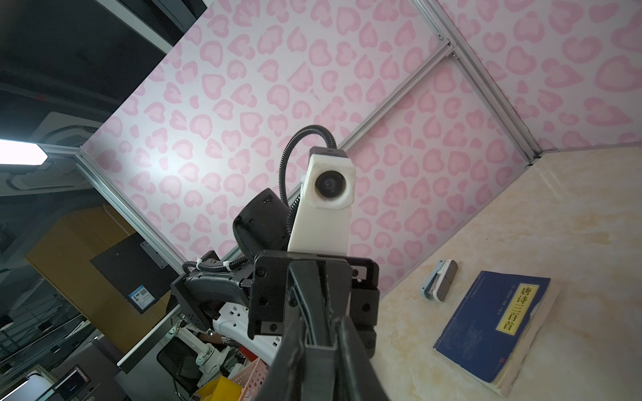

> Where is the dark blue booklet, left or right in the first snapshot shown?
Right
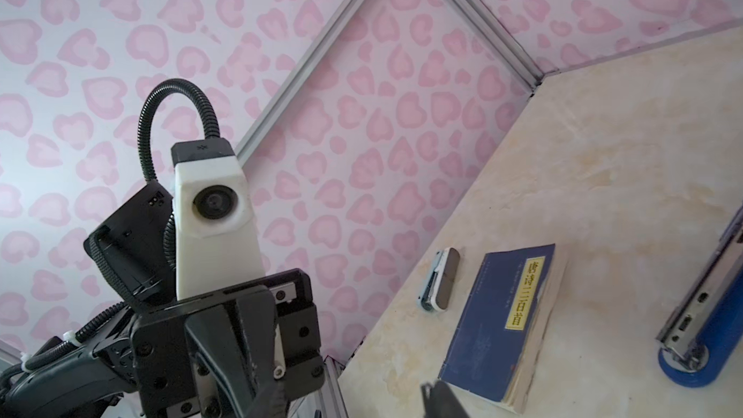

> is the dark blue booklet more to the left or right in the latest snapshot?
Right
